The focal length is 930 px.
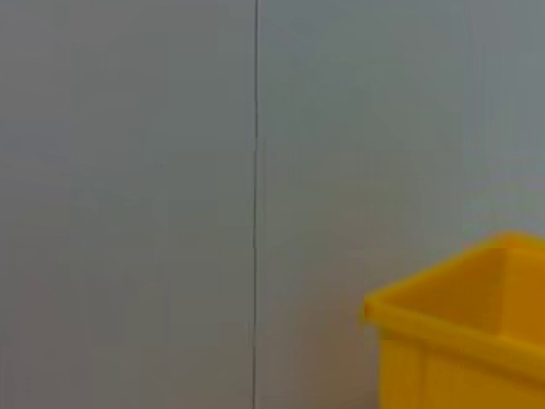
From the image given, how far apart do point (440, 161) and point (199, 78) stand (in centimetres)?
20.0

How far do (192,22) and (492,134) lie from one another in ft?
0.860

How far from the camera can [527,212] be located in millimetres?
640

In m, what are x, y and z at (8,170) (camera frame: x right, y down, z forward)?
(-0.095, -0.012, 0.335)

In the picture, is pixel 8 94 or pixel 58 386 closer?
pixel 8 94

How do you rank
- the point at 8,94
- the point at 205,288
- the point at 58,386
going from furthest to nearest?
the point at 205,288
the point at 58,386
the point at 8,94

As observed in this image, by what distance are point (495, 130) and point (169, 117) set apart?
269mm

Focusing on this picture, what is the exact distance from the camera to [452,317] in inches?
18.96

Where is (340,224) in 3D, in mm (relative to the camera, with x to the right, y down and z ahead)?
(35, 10, 484)

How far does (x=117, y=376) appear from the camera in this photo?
394 mm

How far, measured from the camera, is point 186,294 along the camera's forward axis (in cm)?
41.3

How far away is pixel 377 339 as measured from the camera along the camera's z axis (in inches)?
20.83

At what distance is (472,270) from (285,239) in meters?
0.109

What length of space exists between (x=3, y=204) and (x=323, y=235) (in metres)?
0.186

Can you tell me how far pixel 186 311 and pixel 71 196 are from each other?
0.284ft

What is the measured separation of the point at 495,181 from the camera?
0.597m

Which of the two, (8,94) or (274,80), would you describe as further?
(274,80)

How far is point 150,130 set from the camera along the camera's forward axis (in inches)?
14.87

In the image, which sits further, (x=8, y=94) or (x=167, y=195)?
(x=167, y=195)

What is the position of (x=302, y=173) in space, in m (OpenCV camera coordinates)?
(0.014, -0.015, 0.452)

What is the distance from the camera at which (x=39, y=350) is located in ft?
1.187

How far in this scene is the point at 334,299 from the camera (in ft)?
1.619

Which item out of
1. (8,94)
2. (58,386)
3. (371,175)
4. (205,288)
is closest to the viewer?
(8,94)
